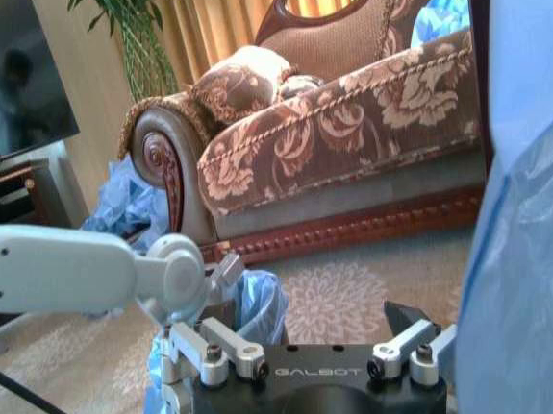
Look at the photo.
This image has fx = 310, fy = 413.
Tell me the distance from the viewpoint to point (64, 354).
131.4 cm
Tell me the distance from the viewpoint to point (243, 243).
118.9 cm
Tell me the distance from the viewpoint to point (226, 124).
118.3 cm
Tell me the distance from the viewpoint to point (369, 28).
160.4 cm
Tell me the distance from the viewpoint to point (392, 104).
82.1 cm
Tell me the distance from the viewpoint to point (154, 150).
122.0 cm
